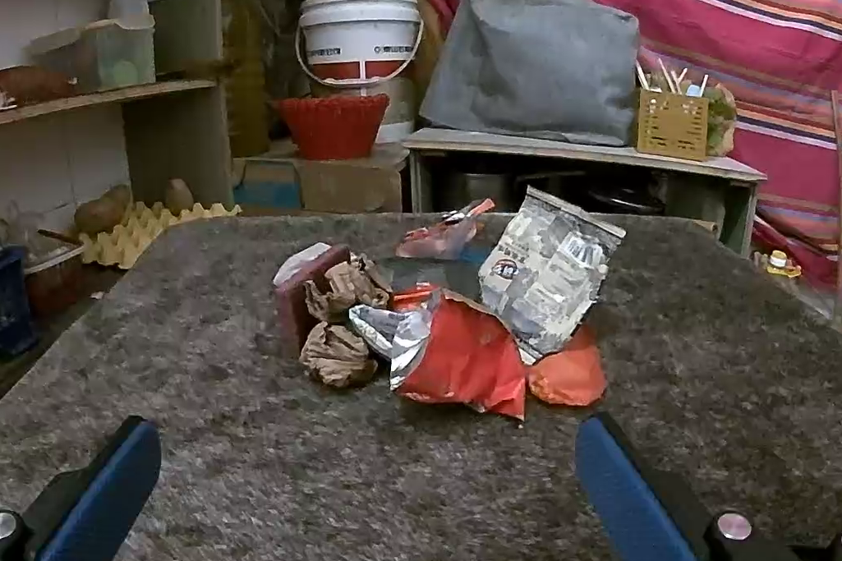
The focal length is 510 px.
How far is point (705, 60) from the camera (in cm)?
102.8
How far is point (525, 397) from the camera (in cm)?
30.4
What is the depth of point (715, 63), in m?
1.022
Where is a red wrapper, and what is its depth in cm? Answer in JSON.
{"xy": [471, 365], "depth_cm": 27.8}
